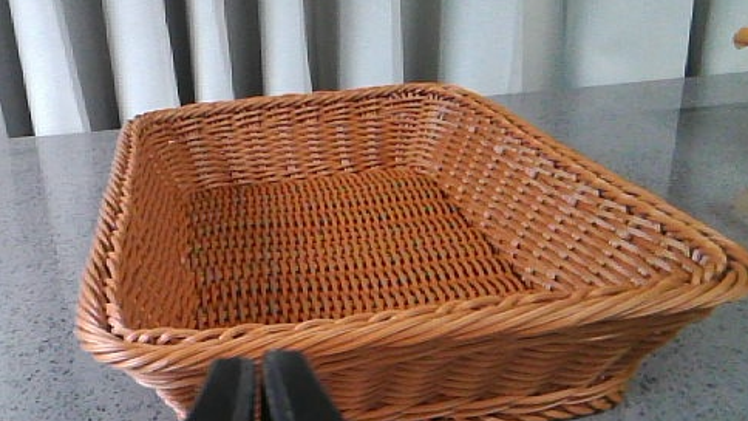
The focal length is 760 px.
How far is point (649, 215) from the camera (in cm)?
31.8
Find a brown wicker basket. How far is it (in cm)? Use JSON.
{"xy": [425, 327], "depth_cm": 23.9}
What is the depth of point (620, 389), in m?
0.30
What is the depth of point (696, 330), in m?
0.35
